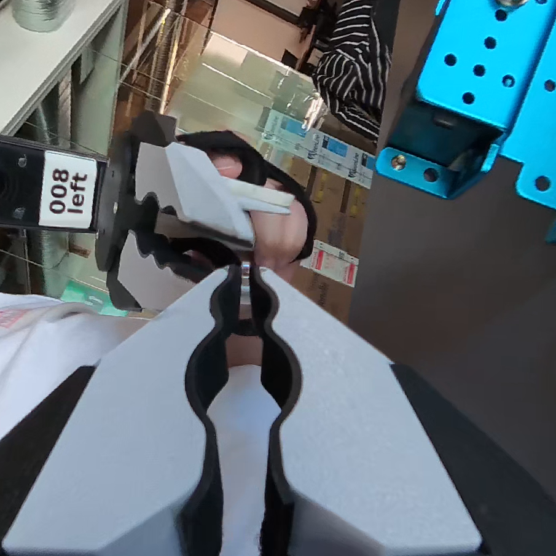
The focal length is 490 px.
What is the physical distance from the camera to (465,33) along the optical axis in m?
0.123

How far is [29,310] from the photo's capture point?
319 millimetres

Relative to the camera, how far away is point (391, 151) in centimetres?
15.1

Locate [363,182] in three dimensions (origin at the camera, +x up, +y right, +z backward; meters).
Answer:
(0.657, 0.580, -3.619)

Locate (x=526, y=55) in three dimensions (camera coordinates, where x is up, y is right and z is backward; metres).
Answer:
(0.051, 0.056, -0.123)

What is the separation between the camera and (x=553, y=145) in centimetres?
13.2

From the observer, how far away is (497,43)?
0.123 metres

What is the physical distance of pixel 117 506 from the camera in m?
0.066

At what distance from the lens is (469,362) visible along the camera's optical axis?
0.547ft

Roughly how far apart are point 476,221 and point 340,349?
126mm

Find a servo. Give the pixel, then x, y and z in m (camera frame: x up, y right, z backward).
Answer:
(534, 94), at (0.046, 0.064, -0.133)

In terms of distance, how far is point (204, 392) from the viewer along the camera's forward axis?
104 mm
